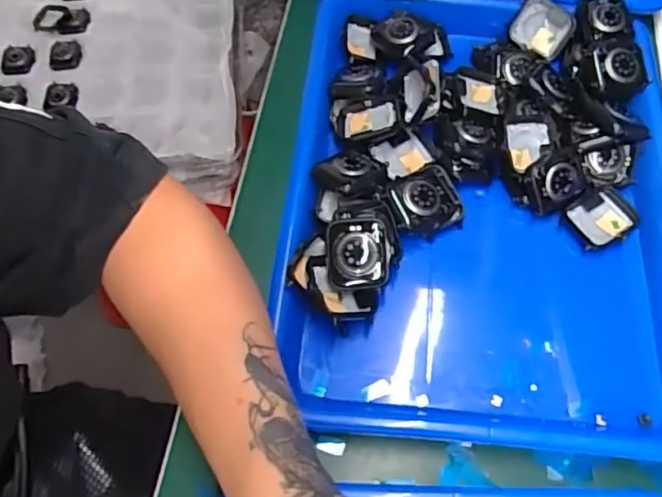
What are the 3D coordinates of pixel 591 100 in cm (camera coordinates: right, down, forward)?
(17.8, -10.1, 39.8)

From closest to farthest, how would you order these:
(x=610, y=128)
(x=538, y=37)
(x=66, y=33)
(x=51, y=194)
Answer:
(x=51, y=194), (x=610, y=128), (x=538, y=37), (x=66, y=33)

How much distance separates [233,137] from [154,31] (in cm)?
21.9

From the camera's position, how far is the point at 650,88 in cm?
40.6

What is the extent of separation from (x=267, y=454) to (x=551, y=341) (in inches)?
7.88

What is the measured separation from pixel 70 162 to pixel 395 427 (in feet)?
0.727

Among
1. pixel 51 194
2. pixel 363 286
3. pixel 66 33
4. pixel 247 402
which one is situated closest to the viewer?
pixel 247 402

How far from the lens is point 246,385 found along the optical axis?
0.262m

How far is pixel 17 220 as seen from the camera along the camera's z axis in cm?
30.2

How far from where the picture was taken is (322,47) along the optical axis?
435 millimetres

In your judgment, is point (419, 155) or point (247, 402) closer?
point (247, 402)

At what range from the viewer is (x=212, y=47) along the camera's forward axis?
2.534 ft

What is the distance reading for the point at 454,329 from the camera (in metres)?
0.359

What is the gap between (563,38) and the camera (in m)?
0.444

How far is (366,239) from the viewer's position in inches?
13.50

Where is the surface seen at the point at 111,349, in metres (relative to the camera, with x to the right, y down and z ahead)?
(-0.411, 0.190, 1.130)

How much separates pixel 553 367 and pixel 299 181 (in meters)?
0.194

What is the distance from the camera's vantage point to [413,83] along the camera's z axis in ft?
1.335

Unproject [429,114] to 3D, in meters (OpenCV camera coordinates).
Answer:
(0.065, -0.089, 0.390)

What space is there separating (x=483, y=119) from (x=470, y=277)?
11.0cm

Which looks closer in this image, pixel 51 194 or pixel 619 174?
pixel 51 194

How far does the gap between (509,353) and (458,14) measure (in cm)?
26.5

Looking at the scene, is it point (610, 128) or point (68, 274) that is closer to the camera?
point (68, 274)
